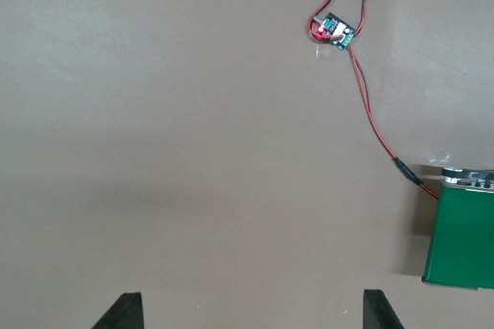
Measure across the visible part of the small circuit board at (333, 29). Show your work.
True span: about 5.2 cm
Edge pixels: (321, 21), (350, 41)
Span in pixels = sqrt((350 - 321)^2 + (41 - 21)^2) = 35 px
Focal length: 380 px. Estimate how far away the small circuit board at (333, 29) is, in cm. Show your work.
Depth = focal length * true span / span in pixels = 380 * 5.2 / 35 = 56.5 cm
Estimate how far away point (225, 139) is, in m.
0.589
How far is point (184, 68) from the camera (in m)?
0.570
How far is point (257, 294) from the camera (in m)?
0.635
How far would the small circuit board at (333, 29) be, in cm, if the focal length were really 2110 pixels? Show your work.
Depth = focal length * true span / span in pixels = 2110 * 5.2 / 35 = 313.5 cm
